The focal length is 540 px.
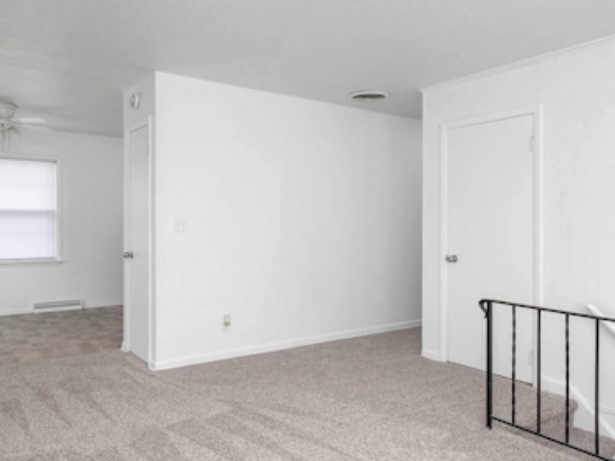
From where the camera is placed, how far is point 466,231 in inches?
176

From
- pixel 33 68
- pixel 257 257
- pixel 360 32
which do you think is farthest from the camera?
pixel 257 257

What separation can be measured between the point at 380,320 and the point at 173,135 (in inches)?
115

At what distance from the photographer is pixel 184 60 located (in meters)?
3.99

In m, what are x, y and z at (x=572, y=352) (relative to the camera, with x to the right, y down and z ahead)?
(1.80, 0.83, 3.75)

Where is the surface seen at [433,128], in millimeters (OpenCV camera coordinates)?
(1080, -879, 4707)

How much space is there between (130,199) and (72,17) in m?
2.02

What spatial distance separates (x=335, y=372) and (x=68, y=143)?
5.03m

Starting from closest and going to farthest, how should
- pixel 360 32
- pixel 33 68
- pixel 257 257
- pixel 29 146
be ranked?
pixel 360 32
pixel 33 68
pixel 257 257
pixel 29 146

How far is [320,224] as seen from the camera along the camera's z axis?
5.36m

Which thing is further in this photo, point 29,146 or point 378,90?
point 29,146

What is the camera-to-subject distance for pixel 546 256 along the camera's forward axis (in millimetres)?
3923

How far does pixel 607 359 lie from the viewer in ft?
11.8

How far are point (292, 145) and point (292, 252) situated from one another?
3.38 ft

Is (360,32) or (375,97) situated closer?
(360,32)

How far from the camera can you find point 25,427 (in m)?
3.05

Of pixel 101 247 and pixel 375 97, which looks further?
pixel 101 247

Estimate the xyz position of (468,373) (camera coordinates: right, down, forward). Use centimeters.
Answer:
(125, 112, 426)

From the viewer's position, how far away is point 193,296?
4541mm

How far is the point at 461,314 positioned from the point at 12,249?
5610 millimetres

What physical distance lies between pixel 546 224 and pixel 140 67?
326 cm

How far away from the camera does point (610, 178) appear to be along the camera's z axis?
358 cm

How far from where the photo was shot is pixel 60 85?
474 cm
